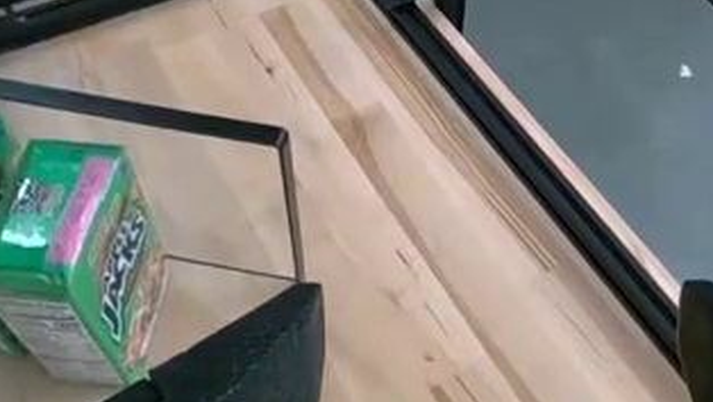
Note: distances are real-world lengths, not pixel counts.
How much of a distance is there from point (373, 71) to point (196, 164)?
0.159 meters

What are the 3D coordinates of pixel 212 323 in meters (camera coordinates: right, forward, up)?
(-0.079, 0.430, -0.069)

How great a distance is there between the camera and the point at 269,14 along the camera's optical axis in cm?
63.8

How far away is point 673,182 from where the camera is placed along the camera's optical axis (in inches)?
60.79

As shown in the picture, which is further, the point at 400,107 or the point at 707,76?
the point at 707,76

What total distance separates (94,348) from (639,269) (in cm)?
33.0

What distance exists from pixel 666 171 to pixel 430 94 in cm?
116.1

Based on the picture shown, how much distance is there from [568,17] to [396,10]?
53.39 inches

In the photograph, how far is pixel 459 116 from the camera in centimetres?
57.0

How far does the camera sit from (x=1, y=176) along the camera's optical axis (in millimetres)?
365

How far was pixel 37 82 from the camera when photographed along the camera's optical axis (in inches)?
23.55

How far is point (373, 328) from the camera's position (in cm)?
47.4

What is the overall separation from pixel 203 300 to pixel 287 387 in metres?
0.359

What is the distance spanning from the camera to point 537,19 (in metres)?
1.835

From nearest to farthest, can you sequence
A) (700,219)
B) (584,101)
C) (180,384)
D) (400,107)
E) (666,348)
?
(180,384) → (666,348) → (400,107) → (700,219) → (584,101)

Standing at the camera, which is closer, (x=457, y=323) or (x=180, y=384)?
(x=180, y=384)

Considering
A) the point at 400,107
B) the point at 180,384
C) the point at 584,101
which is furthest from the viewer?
the point at 584,101

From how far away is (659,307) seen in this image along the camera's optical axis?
1.509 ft

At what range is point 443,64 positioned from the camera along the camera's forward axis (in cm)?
58.9

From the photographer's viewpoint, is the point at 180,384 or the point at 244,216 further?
the point at 244,216

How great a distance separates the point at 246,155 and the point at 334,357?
17.2 cm

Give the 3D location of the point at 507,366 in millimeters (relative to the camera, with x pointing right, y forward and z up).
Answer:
(95, 457, -103)

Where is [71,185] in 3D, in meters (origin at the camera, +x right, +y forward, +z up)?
(-0.121, 0.332, 0.007)
